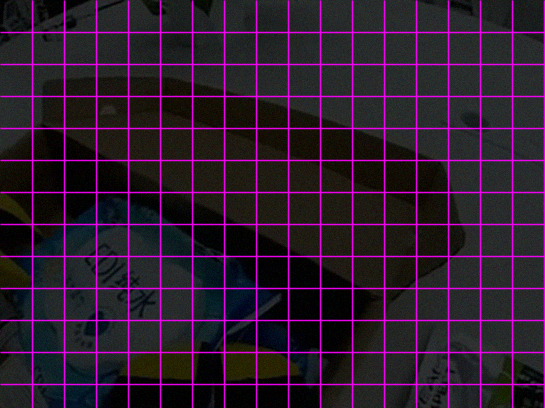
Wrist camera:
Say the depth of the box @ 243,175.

224mm

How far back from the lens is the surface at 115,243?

176mm

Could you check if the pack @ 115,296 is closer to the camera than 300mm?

yes

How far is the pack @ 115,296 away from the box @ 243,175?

114mm

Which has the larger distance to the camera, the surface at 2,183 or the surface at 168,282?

the surface at 2,183

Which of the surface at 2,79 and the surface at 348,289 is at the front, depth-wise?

the surface at 348,289

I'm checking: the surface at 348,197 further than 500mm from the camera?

no

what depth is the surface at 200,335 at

125mm

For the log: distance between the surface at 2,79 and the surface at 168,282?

894mm

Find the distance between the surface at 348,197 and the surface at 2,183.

279mm

